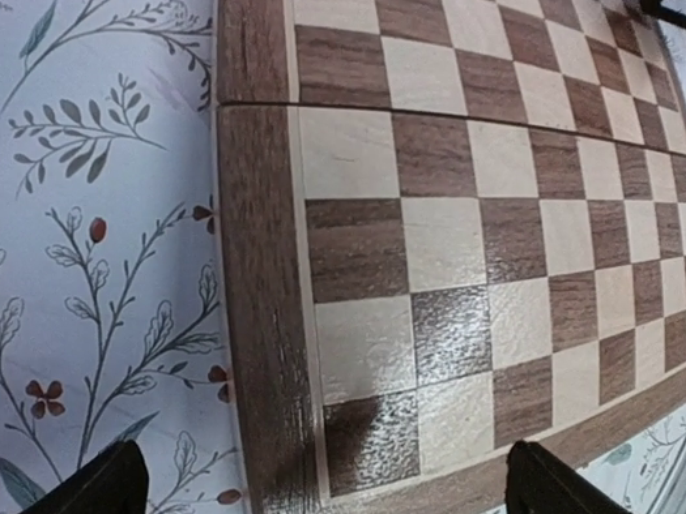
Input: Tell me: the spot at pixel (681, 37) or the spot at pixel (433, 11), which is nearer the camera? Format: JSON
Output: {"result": "spot at pixel (433, 11)"}
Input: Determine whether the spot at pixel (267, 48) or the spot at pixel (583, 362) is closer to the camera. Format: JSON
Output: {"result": "spot at pixel (267, 48)"}
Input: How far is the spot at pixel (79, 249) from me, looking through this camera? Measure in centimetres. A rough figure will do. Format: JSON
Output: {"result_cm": 12}
